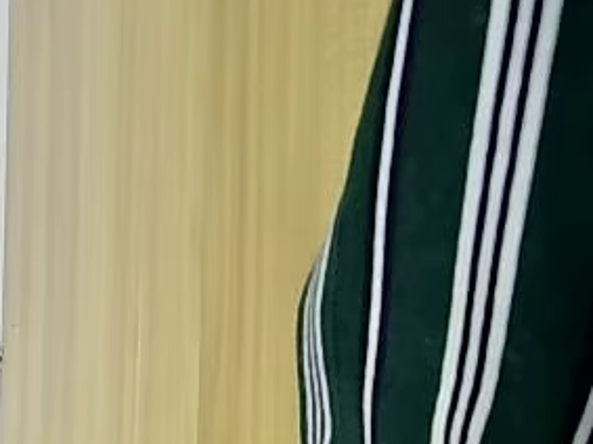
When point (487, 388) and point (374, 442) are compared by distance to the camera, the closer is point (487, 388).
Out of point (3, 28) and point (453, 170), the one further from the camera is point (3, 28).
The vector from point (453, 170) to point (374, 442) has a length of 6.1cm.
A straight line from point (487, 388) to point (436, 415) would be 1.4cm long.
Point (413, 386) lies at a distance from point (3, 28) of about 55.1cm.
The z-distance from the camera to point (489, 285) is 11.5cm.
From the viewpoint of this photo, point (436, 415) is 12.3cm away.
